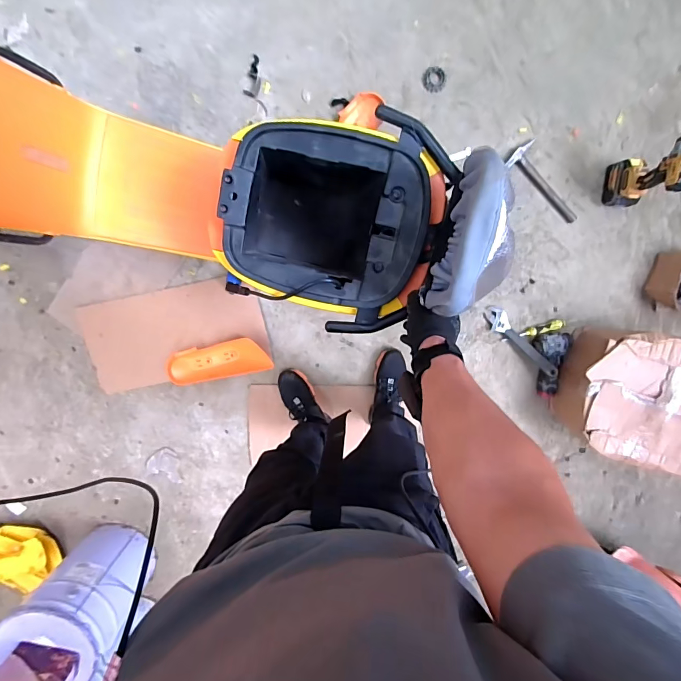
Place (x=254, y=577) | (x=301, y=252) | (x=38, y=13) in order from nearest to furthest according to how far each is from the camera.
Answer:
(x=254, y=577)
(x=301, y=252)
(x=38, y=13)

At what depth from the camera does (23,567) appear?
54.62 inches

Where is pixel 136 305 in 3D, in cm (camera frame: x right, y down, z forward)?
(-63.8, -11.1, 118.9)

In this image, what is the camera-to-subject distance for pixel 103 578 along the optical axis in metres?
1.164

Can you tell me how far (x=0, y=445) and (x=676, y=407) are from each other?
2116 mm

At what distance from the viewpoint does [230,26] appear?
106.7cm

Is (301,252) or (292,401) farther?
(292,401)

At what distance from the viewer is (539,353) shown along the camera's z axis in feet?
3.933

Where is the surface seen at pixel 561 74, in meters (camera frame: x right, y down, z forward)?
(0.644, -0.774, 1.107)

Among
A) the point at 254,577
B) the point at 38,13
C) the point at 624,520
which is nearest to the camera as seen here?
the point at 254,577

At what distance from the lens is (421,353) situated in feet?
1.607

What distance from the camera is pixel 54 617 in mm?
1048

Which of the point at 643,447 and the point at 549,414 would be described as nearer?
the point at 643,447

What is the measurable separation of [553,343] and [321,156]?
0.992 meters

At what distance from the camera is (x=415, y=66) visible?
1.079 m

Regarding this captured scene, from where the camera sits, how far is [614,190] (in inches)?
44.31

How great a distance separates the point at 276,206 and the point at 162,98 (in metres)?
0.629

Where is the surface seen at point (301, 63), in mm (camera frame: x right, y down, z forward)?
(-111, -779, 1071)

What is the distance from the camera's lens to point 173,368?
121.3 centimetres

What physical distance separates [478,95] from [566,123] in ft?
0.925

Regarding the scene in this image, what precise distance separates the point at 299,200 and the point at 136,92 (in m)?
0.711

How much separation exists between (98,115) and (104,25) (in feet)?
1.607

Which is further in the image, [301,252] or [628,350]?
[628,350]
